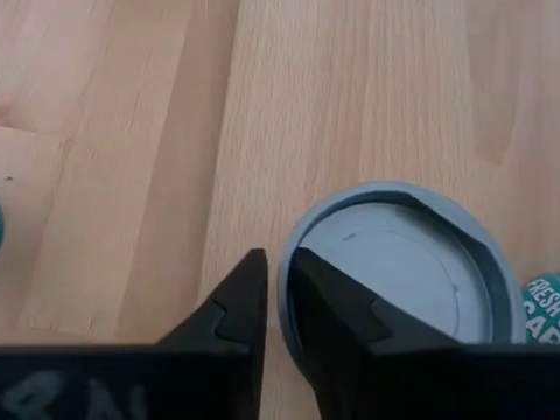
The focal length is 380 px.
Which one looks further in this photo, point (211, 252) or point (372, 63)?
point (372, 63)

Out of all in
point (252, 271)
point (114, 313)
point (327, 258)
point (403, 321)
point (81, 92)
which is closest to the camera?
point (403, 321)

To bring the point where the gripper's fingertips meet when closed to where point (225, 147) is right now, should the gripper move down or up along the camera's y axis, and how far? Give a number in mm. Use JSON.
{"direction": "up", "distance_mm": 44}

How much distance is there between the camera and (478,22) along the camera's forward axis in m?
0.21

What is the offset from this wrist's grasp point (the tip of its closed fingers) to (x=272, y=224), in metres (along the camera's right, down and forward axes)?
(-0.004, -0.013, 0.042)

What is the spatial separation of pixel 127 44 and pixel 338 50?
0.395ft

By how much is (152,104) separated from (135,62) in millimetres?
29

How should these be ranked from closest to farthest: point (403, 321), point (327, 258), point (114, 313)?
point (403, 321) → point (327, 258) → point (114, 313)

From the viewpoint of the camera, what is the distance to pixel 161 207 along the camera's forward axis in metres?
0.19

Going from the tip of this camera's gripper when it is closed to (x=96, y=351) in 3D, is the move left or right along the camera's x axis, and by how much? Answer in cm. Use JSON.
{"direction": "left", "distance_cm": 1.7}

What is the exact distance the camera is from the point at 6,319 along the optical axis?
160 millimetres

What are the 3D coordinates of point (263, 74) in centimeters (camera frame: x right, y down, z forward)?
(-0.8, -6.0, 16.8)

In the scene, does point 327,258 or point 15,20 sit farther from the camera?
point 15,20

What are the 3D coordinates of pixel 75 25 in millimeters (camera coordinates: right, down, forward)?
(-119, -108, 208)

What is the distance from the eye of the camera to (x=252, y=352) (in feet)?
0.19

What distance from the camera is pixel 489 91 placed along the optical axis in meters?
0.19

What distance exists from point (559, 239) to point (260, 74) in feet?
0.48

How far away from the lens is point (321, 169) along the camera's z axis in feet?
0.53

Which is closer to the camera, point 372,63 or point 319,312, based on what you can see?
point 319,312

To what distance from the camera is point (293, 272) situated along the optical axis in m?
0.10

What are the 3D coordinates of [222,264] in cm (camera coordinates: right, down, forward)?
(-2.2, 2.1, 14.2)

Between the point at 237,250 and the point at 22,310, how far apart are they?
0.11 meters

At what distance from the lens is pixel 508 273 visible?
114 mm

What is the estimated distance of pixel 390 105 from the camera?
17.6cm

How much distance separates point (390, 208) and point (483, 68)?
0.12m

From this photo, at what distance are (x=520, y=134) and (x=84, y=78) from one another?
224mm

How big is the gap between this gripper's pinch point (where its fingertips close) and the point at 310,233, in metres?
0.02
